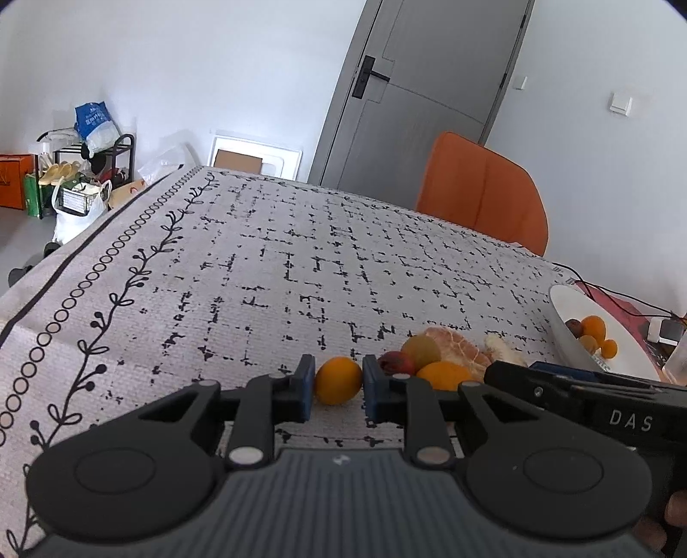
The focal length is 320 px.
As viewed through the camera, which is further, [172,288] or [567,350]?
[567,350]

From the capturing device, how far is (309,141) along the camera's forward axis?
1.50 m

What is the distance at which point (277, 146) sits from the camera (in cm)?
149.4

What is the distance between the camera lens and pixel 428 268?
0.32 metres

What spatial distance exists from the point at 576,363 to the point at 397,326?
0.18m

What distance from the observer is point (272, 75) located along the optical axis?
1.28m

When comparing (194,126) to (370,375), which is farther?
(194,126)

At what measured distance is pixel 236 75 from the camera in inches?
49.16

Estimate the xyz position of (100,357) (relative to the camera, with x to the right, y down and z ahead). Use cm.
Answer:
(-12.4, 3.6, 12.8)

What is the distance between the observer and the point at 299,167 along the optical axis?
5.141ft

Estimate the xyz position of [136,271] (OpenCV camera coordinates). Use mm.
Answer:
(-141, -11, 189)

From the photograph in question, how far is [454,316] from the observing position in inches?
10.31

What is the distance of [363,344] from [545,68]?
1.73m

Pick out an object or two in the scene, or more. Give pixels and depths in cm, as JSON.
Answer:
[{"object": "grey door", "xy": [429, 86], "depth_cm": 136.7}, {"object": "rack", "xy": [81, 171], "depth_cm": 117.2}, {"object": "peeled pomelo segment", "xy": [457, 345], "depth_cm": 20.7}, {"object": "small orange fruit", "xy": [338, 380], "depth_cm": 13.5}, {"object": "red fruit", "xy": [397, 362], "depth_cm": 17.1}, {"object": "patterned tablecloth", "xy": [257, 266], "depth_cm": 23.8}]

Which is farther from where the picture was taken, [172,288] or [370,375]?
[172,288]

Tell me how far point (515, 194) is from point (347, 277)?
763 mm

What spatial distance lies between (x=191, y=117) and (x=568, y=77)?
183.2cm

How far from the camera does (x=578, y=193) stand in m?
0.94
